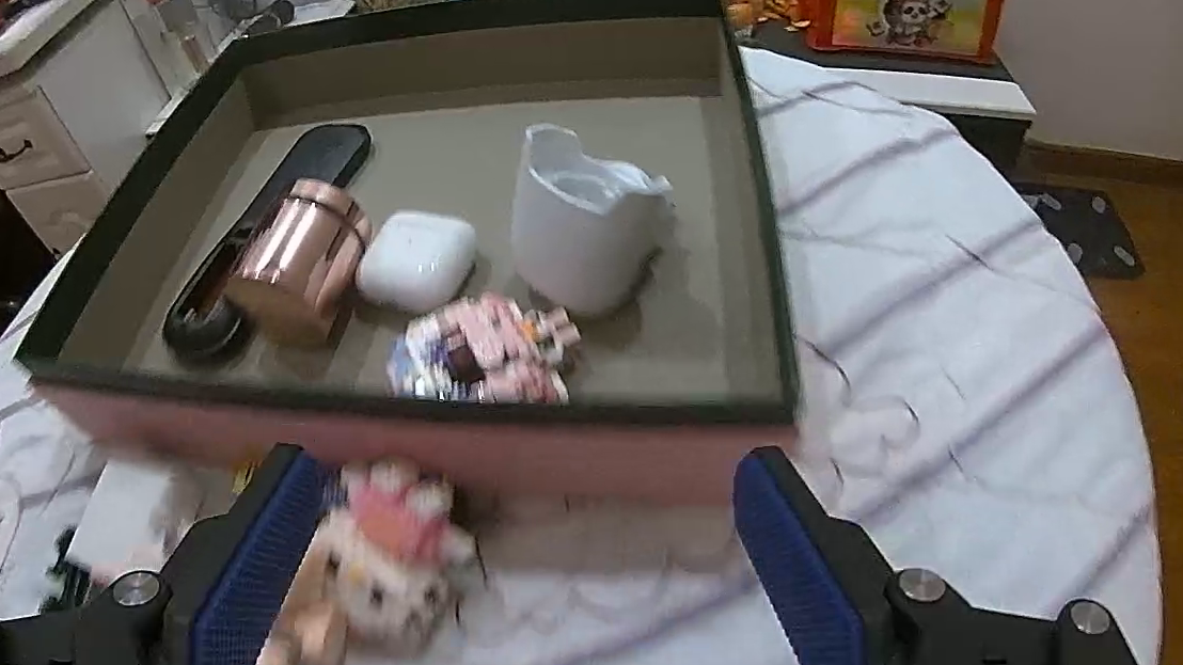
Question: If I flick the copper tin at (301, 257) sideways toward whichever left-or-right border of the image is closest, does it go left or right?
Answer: left

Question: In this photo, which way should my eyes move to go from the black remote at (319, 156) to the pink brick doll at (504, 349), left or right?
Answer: right

